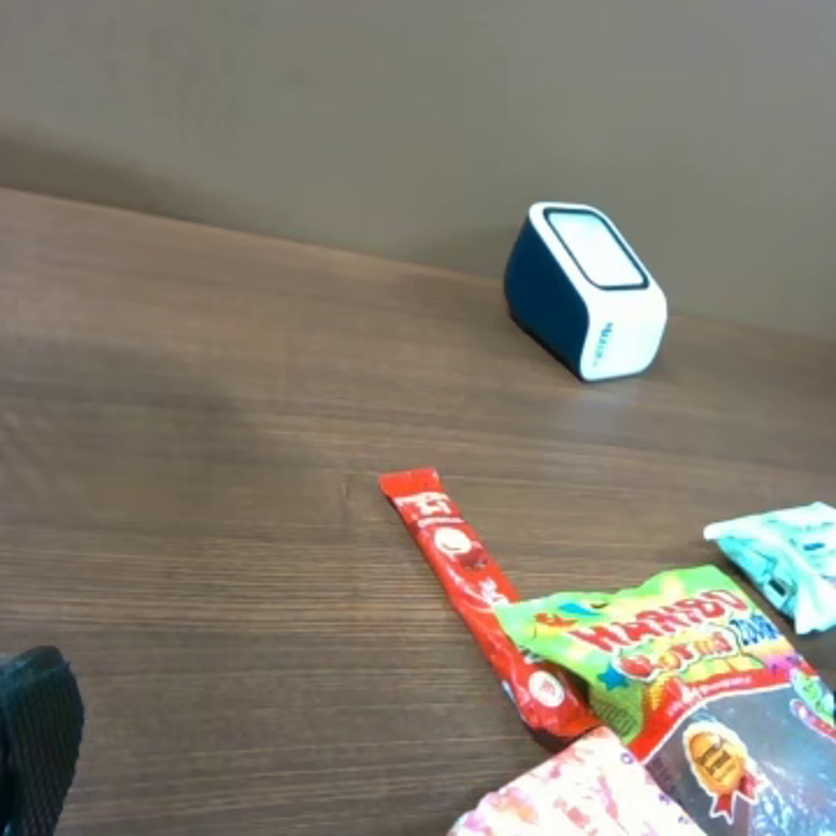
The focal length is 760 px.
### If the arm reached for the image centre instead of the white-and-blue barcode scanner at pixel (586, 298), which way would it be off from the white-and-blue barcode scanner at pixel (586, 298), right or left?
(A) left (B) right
(A) left

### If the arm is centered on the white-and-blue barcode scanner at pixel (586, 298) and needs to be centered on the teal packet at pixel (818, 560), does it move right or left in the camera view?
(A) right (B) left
(A) right

